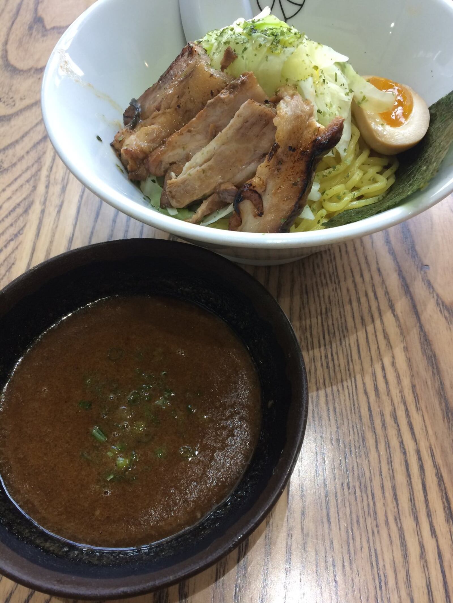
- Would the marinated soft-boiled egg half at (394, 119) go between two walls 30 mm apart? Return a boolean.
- false
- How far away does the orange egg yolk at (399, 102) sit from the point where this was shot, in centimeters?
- Around 32.7 cm.
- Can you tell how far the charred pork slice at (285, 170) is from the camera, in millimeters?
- About 279 mm.
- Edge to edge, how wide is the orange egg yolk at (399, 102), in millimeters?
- About 31 mm.
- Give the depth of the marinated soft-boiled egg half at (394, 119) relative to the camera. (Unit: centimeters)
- The depth is 32.2 cm.
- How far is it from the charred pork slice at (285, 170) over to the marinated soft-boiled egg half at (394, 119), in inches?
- Close to 3.7 in.
